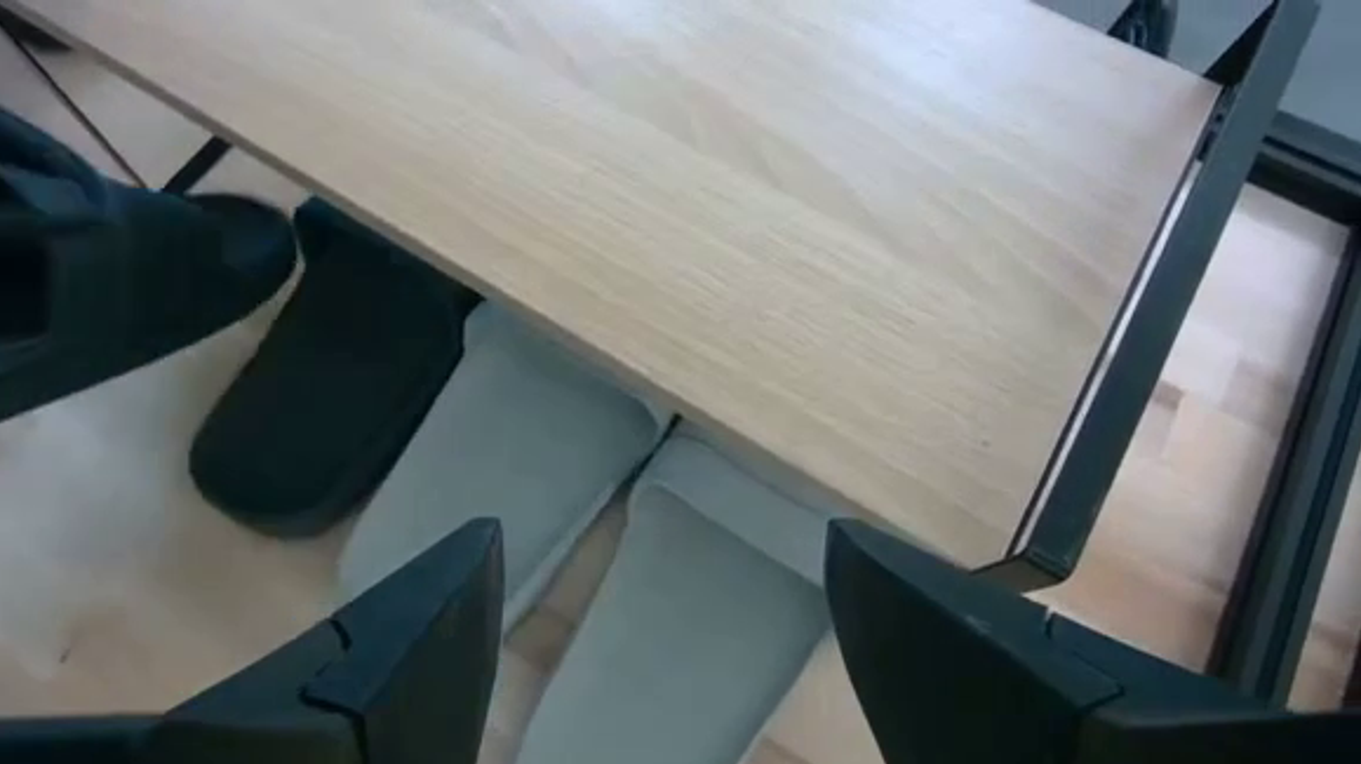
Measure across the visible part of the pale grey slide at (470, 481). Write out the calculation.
True size ≈ 8.5 cm
Edge pixels: (407, 447), (576, 540)
Size in pixels = sqrt((576 - 407)^2 + (540 - 447)^2) = 193 px
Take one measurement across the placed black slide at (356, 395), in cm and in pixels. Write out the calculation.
True size ≈ 8.3 cm
Edge pixels: (258, 352), (417, 422)
Size in pixels = sqrt((417 - 258)^2 + (422 - 352)^2) = 174 px
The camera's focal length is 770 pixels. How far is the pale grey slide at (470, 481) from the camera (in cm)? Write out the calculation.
Depth = focal length * true size / size in pixels = 770 * 8.5 / 193 = 33.9 cm
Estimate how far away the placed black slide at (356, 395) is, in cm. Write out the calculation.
Depth = focal length * true size / size in pixels = 770 * 8.3 / 174 = 36.7 cm
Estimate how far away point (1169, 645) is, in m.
0.333
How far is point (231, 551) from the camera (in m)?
0.341
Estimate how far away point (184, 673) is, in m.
0.323
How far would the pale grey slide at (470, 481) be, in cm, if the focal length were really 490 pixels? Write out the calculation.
Depth = focal length * true size / size in pixels = 490 * 8.5 / 193 = 21.6 cm
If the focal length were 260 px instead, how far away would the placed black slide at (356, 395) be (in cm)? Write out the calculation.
Depth = focal length * true size / size in pixels = 260 * 8.3 / 174 = 12.4 cm
